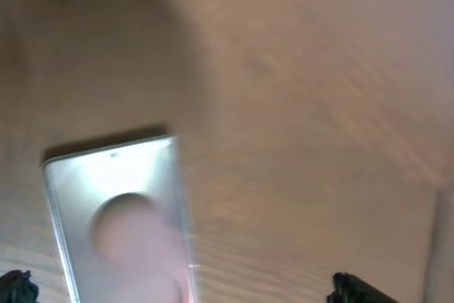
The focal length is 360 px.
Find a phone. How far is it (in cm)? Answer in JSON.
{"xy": [121, 221], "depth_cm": 21.1}
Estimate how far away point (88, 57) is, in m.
0.198
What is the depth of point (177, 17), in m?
0.224
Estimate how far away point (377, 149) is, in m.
0.352
